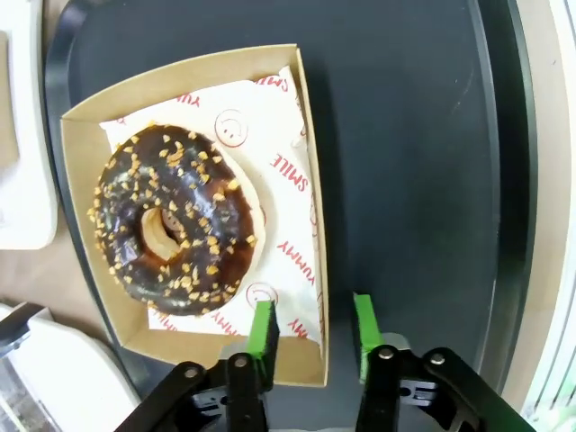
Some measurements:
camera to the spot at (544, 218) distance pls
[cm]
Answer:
Estimated at 11.9 cm.
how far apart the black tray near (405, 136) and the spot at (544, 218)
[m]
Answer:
Around 0.079 m.
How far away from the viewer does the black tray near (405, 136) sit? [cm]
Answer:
Maybe 13.2 cm.
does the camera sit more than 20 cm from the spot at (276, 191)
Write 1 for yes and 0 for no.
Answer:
0
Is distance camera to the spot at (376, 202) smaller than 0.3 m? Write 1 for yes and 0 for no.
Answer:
1
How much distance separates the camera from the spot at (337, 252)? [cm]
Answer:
Approximately 15.7 cm.
